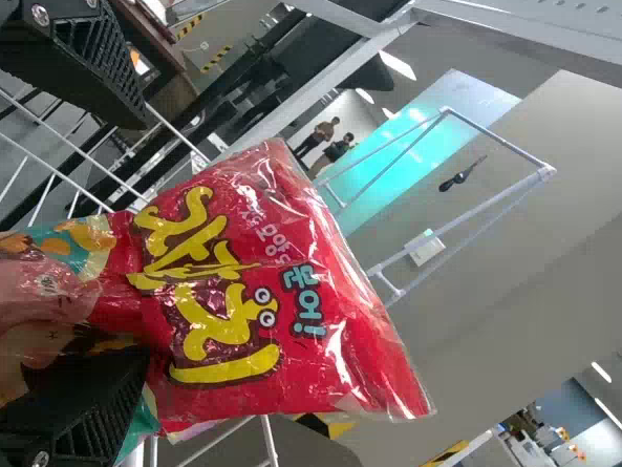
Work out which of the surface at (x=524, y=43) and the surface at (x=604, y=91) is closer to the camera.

the surface at (x=524, y=43)

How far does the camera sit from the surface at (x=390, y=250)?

roughly 1.60 metres

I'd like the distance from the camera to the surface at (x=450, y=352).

roughly 1.31 metres

